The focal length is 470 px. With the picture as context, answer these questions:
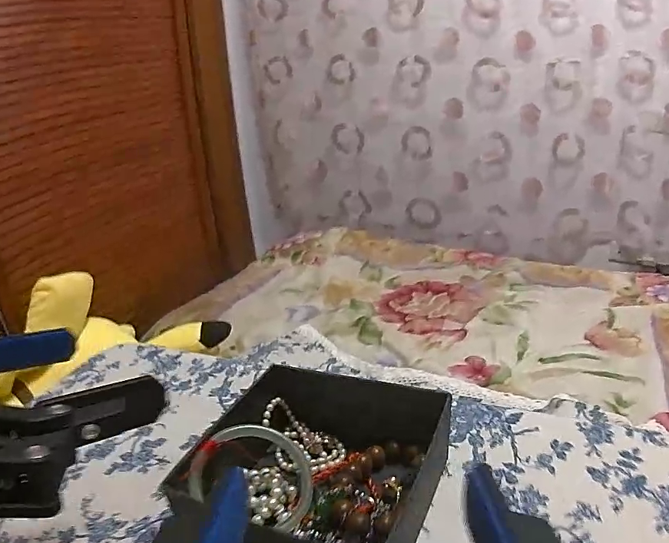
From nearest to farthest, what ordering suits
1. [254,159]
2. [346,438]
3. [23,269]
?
1. [346,438]
2. [23,269]
3. [254,159]

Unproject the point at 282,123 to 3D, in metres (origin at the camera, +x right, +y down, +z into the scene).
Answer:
(-0.256, -0.733, 2.239)

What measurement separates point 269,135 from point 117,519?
2.20 meters

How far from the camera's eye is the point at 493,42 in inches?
68.18

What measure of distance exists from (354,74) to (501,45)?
0.66 metres

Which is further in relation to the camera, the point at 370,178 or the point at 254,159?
the point at 254,159

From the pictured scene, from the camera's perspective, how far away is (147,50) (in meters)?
1.09

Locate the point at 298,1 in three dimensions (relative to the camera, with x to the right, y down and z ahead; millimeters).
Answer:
(-179, -1285, 1971)

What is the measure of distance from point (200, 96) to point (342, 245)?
24.66 inches

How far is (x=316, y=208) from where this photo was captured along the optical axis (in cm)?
234.7

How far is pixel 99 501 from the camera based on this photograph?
282mm

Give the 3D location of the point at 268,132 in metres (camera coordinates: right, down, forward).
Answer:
(-0.328, -0.700, 2.283)

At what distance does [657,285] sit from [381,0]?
1.59 meters

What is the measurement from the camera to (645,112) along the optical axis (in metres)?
1.55

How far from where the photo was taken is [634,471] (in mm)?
252

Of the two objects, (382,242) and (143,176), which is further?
(382,242)

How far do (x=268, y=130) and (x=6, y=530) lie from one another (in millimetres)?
2220

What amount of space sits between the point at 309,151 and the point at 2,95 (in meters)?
1.62

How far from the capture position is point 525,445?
29.5 cm

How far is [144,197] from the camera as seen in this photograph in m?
1.15

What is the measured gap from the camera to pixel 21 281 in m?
0.82

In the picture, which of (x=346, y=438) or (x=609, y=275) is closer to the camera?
(x=346, y=438)

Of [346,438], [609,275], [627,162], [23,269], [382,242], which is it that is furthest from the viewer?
[627,162]
